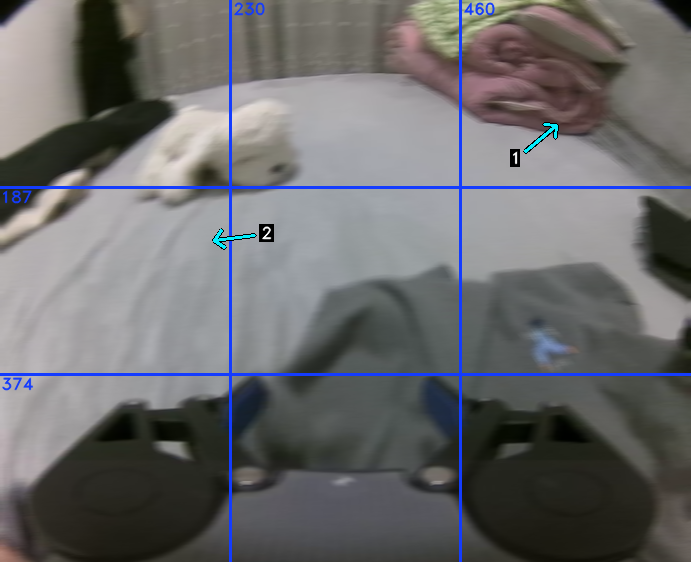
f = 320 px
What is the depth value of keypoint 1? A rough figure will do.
67 centimeters
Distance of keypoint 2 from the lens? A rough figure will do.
34 centimeters
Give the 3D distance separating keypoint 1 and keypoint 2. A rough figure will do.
94 centimeters
